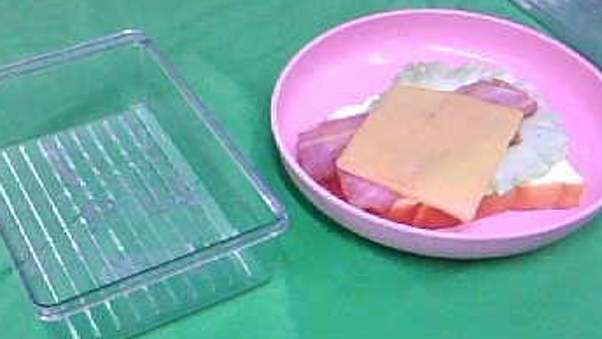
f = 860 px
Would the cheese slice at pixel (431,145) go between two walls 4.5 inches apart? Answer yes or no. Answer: Yes
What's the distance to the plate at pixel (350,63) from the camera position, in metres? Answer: Depth: 0.57 metres.
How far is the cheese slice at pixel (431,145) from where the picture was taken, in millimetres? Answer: The depth is 493 millimetres.
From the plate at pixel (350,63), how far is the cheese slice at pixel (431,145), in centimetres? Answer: My estimate is 11 centimetres.
